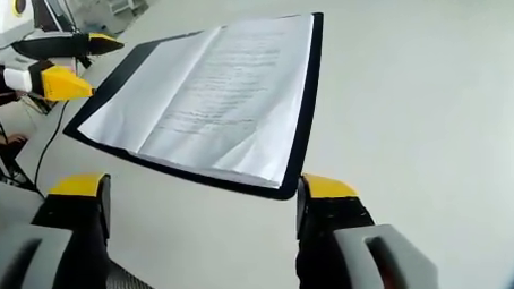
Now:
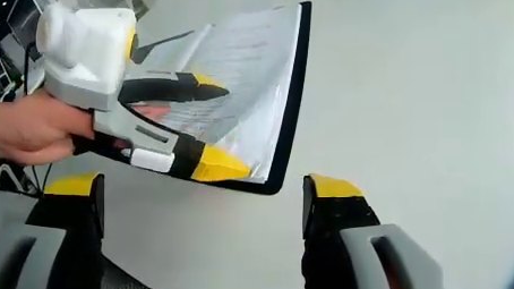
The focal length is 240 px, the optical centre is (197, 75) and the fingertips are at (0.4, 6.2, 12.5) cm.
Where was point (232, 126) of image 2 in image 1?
[248, 130]
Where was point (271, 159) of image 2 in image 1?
[285, 165]
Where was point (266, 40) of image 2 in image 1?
[280, 47]
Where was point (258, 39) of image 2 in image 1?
[271, 45]
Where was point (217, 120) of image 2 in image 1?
[231, 122]
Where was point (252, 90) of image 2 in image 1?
[267, 95]
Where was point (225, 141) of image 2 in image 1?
[241, 145]
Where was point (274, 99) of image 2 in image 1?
[290, 106]
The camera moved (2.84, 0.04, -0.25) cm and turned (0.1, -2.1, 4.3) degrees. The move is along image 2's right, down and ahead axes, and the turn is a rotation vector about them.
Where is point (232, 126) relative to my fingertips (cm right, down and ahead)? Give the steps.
In image 1: (248, 130)
Lens distortion: small
Corrected for the turn = (248, 130) rotated by (-0.1, 2.1, -4.3) degrees = (261, 127)
Shift in x = 261 - 232 = 29 px
Pixels from centre = 261 - 197 = 64 px
Depth = (focal length × move right - pixels from centre × move ahead) / shift = (240 × 2.84 - 64 × (-0.25)) / 29 = (681.6 - (-16)) / 29 = 697.6 / 29 = 24.1 cm
Right of the camera = (x - centre x) × depth / focal length = (232 - 197) × 24.1 / 240 = 3.5 cm
Down from the camera = (y - centre y) × depth / focal length = (126 - 75) × 24.1 / 240 = 5.1 cm
From the fingertips = (right, down, depth) - fingertips = (3.5, 5.1, 24.1) - (0.4, 6.2, 12.5) = (3.1, -1.1, 11.6) cm
Would the fingertips close on that exact spot? no
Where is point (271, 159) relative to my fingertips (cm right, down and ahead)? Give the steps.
In image 1: (285, 165)
Lens distortion: too large to triangulate
Depth by eye ≈ 19.5 cm
Right of the camera ≈ 6.4 cm
Down from the camera ≈ 7.3 cm
From the fingertips = (right, down, depth) - fingertips = (6.4, 7.3, 19.5) - (0.4, 6.2, 12.5) = (6.0, 1.1, 7.0) cm
Would the fingertips close on that exact spot? no
